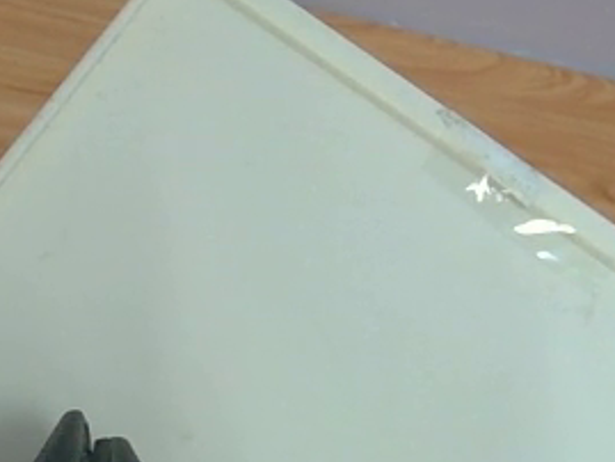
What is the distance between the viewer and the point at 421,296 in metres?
0.192

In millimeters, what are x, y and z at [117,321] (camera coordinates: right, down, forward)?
(-31, 15, 160)

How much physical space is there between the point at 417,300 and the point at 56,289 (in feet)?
0.226

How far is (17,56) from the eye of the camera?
47.2 cm

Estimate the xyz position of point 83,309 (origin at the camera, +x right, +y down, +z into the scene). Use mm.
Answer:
(-37, 13, 158)

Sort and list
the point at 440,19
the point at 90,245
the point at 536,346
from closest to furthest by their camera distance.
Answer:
the point at 90,245
the point at 536,346
the point at 440,19

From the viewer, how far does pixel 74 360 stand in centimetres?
15.3

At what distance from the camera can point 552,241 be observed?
0.212 metres

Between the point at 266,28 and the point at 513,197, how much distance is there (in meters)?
0.060

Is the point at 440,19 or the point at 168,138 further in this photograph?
the point at 440,19

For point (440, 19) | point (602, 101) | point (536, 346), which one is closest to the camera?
point (536, 346)

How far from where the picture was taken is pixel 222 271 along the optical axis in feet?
0.571

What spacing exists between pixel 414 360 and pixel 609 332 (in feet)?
0.149

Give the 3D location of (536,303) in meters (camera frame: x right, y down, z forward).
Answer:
(0.043, 0.014, 0.203)

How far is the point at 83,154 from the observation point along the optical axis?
0.170 meters

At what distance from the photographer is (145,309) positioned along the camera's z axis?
0.163 m

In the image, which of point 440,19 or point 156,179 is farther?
point 440,19

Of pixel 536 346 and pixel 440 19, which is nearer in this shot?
pixel 536 346

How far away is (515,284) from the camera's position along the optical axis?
0.203 meters

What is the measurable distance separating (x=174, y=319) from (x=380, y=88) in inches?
2.76

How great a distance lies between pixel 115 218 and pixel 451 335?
2.62 inches

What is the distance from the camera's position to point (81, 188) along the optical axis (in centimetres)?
16.7
